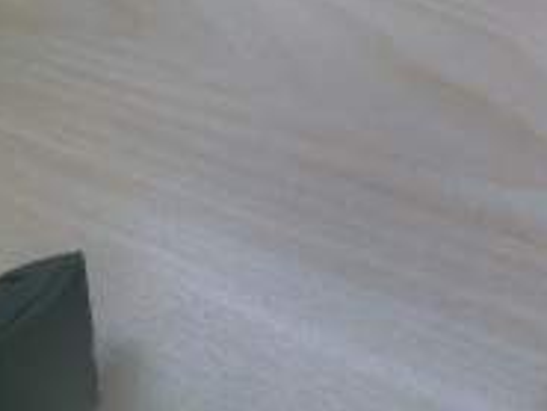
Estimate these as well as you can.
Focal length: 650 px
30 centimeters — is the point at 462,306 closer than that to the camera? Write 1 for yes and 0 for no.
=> 1
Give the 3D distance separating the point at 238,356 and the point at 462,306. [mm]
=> Close to 47 millimeters.
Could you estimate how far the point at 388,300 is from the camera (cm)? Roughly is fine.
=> Approximately 13 centimeters.
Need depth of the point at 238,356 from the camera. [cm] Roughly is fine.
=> Roughly 13 centimeters.
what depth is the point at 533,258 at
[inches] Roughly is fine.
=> I'd say 5 inches.
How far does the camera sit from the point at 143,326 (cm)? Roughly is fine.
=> Depth: 14 centimeters.
